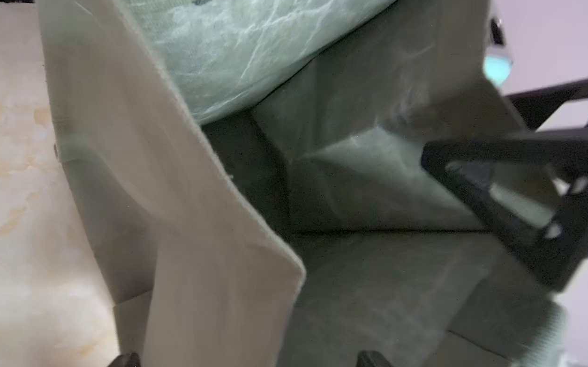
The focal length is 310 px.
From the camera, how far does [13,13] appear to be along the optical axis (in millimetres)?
287

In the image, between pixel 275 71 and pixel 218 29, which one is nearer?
pixel 218 29

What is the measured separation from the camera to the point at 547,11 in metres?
0.60

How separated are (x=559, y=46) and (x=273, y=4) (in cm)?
62.6

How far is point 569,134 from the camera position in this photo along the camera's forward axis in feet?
0.51

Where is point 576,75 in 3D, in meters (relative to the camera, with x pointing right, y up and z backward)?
(0.443, 0.161, -0.587)

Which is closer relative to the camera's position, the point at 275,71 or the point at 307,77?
the point at 275,71

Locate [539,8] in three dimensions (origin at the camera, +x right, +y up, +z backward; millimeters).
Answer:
(400, 271, -602)

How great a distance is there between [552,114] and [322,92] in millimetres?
145

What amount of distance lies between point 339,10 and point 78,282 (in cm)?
30.7

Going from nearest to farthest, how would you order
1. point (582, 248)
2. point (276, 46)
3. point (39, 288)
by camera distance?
point (582, 248) → point (276, 46) → point (39, 288)

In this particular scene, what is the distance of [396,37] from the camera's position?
0.732 ft

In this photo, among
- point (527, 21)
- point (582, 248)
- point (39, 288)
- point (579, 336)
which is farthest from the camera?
point (579, 336)

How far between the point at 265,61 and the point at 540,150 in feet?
0.51

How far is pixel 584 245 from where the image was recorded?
0.499 feet

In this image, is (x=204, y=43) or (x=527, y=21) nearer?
(x=204, y=43)

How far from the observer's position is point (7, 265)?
0.790ft

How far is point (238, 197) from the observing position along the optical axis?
8.1 centimetres

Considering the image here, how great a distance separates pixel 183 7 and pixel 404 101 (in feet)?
0.47

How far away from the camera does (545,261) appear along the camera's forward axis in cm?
16.3

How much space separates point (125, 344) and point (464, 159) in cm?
25.1

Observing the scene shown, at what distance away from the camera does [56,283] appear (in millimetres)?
260

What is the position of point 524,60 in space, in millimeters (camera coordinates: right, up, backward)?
(395, 201, -629)
